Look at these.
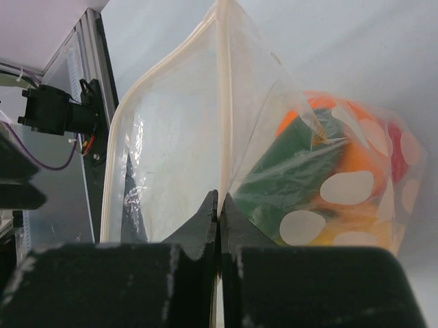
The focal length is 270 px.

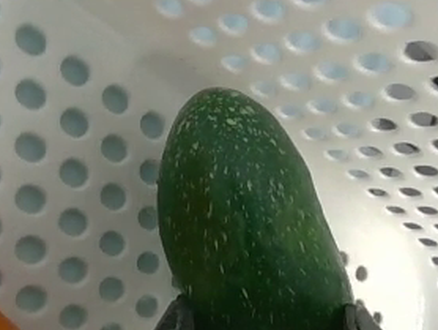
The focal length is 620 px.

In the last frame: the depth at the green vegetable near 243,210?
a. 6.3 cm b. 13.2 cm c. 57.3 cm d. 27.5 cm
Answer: b.
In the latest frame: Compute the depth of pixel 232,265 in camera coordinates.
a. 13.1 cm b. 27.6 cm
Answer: a.
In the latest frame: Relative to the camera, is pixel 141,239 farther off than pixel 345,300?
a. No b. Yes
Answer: b.
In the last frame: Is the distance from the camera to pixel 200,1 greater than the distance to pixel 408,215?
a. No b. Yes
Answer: a.
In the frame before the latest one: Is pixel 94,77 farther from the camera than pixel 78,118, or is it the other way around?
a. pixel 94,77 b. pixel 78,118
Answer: a.
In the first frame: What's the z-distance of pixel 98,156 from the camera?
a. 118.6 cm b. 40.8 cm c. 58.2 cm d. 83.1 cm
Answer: c.
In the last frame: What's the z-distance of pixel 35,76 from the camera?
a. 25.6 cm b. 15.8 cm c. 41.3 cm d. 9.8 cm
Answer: b.
